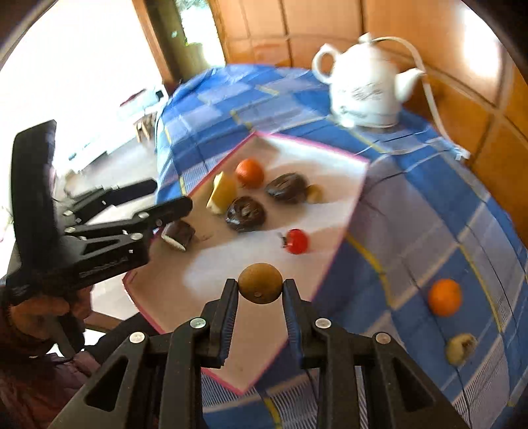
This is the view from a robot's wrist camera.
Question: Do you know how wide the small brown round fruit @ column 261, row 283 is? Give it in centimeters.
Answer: Approximately 2.7 centimeters

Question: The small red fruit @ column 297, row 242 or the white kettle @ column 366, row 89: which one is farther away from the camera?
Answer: The white kettle

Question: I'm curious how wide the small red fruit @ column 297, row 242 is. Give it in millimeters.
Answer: Approximately 27 millimeters

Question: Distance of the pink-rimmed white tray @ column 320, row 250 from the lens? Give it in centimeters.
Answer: Approximately 20.8 centimeters

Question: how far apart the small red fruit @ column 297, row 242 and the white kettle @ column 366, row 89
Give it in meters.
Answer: Approximately 0.300 meters

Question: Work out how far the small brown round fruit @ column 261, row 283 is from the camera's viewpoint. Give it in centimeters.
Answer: Approximately 11.4 centimeters

